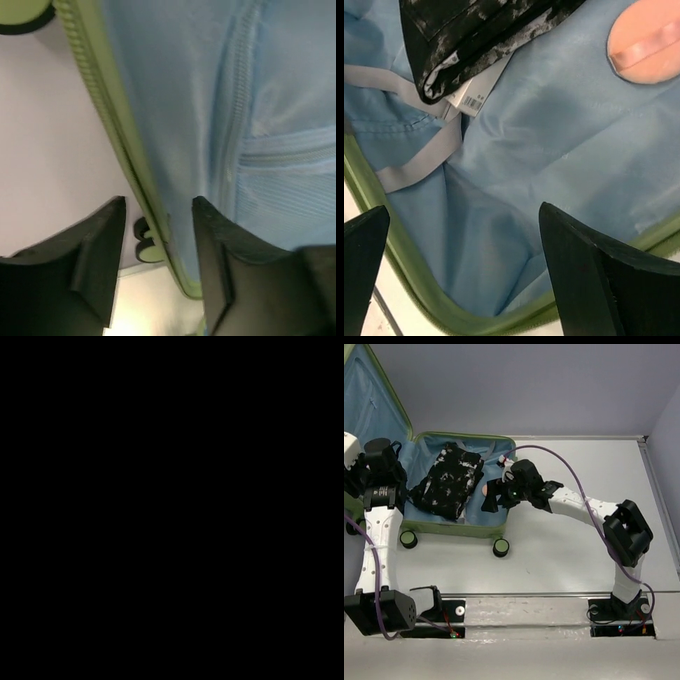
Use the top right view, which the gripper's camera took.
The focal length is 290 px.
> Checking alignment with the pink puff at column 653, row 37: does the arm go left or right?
right
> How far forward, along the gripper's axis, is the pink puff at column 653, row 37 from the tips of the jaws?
12.6 cm
